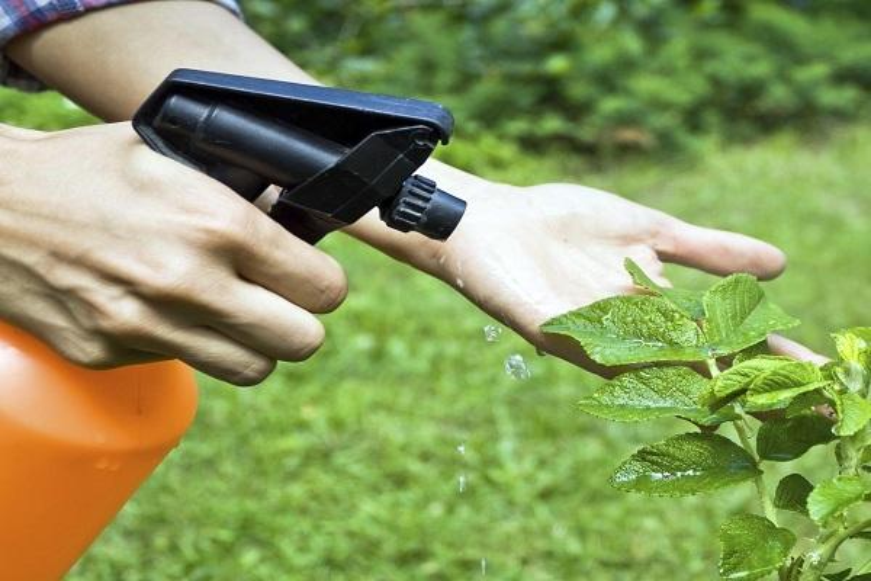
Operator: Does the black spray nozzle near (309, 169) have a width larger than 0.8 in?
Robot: yes
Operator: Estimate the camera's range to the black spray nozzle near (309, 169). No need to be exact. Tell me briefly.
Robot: Estimated at 29 in.
